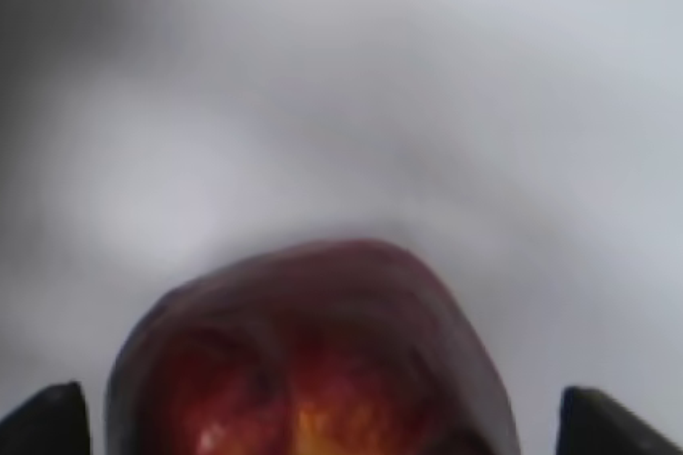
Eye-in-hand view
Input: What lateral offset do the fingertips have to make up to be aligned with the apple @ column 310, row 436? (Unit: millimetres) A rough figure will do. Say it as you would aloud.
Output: Two millimetres left
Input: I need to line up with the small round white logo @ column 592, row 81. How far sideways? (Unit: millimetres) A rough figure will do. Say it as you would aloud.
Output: No small round white logo visible
